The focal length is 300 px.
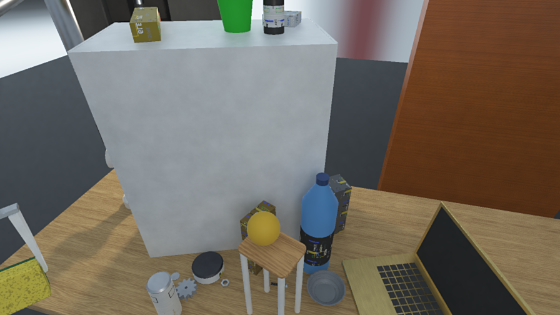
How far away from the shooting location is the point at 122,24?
726mm

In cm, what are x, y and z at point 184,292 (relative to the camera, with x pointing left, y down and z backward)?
(24.3, 34.4, -75.8)

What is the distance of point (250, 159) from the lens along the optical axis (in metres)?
0.707

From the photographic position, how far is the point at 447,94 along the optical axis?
135.1 centimetres

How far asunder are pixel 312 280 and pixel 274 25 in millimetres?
628

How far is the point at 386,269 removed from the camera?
81.6 cm

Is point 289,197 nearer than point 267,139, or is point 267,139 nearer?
point 267,139

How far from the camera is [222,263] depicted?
807mm

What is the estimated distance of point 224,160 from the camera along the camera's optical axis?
70.0cm

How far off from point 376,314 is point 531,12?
1231 mm

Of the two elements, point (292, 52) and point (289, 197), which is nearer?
point (292, 52)

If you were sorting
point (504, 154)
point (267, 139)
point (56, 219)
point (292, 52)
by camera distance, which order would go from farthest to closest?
point (504, 154) > point (56, 219) > point (267, 139) > point (292, 52)

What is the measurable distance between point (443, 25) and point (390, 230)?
871 mm

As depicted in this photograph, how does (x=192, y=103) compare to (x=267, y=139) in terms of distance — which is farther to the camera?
(x=267, y=139)

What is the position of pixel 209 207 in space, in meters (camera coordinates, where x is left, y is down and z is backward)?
(0.185, 0.132, -0.779)

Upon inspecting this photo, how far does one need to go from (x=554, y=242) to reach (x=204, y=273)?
41.04 inches

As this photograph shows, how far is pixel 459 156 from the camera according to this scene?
150.5 centimetres

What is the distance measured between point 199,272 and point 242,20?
628mm

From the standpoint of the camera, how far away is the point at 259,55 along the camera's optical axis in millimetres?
570

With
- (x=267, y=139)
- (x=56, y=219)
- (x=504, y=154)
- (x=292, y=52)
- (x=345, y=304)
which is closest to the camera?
(x=292, y=52)

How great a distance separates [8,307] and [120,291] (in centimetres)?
39.7

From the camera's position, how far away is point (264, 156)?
0.707 m

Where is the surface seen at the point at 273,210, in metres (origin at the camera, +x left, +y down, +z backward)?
(0.017, 0.137, -0.759)
